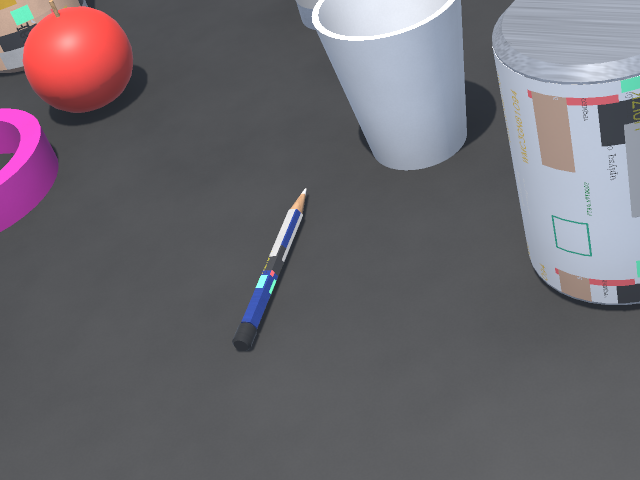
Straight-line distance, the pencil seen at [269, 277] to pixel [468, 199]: ten centimetres.
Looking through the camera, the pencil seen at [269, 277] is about forty-five centimetres away.
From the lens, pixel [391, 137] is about forty-eight centimetres away.
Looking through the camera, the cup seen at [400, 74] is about forty-five centimetres away.
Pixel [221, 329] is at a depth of forty-four centimetres.
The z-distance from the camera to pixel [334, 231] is forty-seven centimetres.
